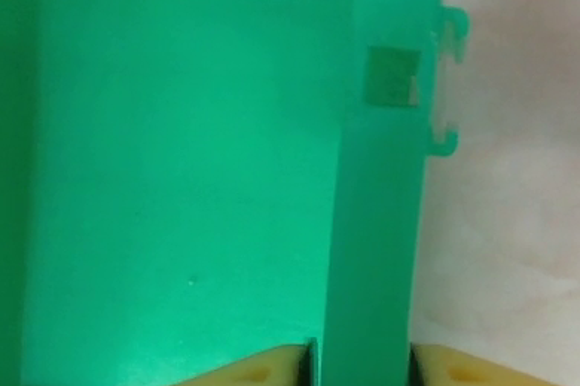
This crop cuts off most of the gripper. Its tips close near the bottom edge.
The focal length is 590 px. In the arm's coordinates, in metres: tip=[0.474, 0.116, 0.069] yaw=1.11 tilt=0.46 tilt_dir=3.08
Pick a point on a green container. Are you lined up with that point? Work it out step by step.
Green container: pixel (167, 34)
Where the gripper would land: (361, 374)
Error right in the image ≈ -0.060 m
Error up in the image ≈ 0.064 m
Image right, in the arm's axes = (cos(yaw), sin(yaw)) = (cos(1.11), sin(1.11)) = (0.445, 0.896)
Image up, in the arm's axes = (-sin(yaw), cos(yaw)) = (-0.896, 0.445)
Move = error right × image right + error up × image up = -0.060 × (0.445, 0.896) + 0.064 × (-0.896, 0.445) = (-0.084, -0.025) m
Target = tip + move = (0.474, 0.116) + (-0.084, -0.025) = (0.390, 0.091) m
Distance to move = √((-0.084)² + (-0.025)²) = 0.088 m
Lined up (within 0.02 m)? 0.088 ≥ 0.02, so no
